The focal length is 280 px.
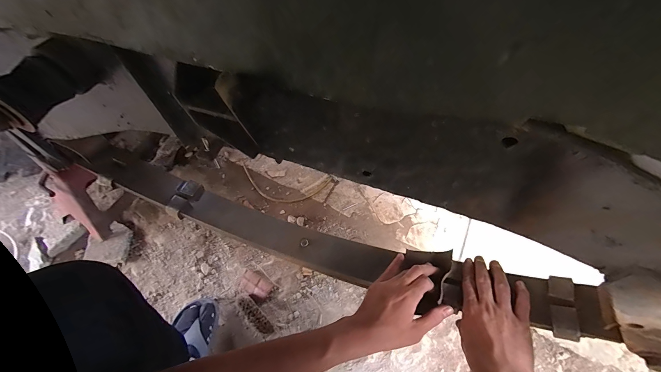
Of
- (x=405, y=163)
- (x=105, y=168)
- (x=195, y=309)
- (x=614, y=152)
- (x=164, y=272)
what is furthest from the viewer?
(x=164, y=272)

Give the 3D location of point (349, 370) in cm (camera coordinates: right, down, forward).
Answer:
(4.1, 40.1, 61.6)

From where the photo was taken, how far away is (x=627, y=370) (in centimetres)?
63.0

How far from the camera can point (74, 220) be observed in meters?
0.728

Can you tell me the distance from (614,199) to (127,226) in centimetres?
96.3

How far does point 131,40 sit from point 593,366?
97.1 cm

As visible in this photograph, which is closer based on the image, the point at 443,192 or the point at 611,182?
the point at 611,182

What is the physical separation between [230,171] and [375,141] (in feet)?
2.552

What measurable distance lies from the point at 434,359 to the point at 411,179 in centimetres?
58.0

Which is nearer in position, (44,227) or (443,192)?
(443,192)

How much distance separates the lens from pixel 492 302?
1.217ft

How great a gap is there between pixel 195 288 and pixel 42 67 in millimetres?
605

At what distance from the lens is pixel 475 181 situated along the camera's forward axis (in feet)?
0.654

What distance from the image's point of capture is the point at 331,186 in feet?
2.919

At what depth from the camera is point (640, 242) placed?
7.46 inches

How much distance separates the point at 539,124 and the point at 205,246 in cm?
77.1

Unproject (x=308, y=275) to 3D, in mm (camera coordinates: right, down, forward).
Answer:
(-56, 226, 720)

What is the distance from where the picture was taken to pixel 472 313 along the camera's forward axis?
1.197 feet

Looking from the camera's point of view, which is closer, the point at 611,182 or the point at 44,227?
the point at 611,182

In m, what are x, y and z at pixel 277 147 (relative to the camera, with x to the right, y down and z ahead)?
(-0.046, -0.034, 0.250)

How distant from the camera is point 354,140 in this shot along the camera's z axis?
20.7cm

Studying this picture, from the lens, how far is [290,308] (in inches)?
26.89

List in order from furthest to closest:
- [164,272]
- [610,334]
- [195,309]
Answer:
1. [164,272]
2. [195,309]
3. [610,334]
